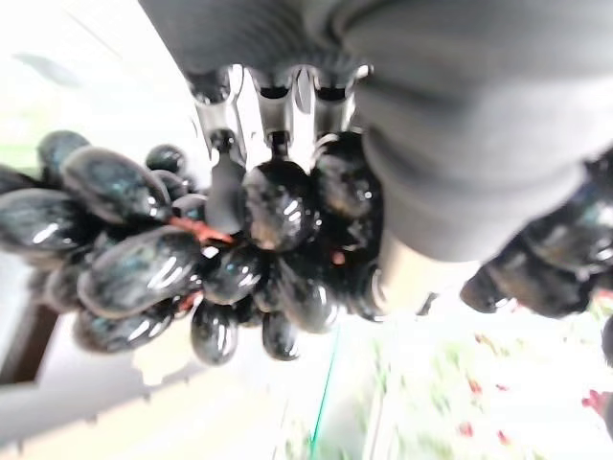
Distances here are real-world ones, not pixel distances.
Query: Give an estimate of the distance between point [369, 85] and point [133, 338].
Result: Roughly 9.7 centimeters.
Query: Give an estimate of the distance between point [207, 138] and point [585, 52].
Result: Roughly 9.7 centimeters.
Query: Give an estimate of the distance between point [105, 335] and point [164, 250].
Result: Roughly 4.0 centimeters.
Query: From this vantage point, how far off is point [133, 338]?
Result: Roughly 9.5 centimeters.
Query: How far back from the lens is point [369, 85]?
Result: Roughly 4.5 centimeters.
Query: depth from camera for point [207, 138]
Result: Roughly 10.1 centimeters.
Query: Estimate the distance from the camera to point [585, 52].
Result: Roughly 2.9 centimeters.
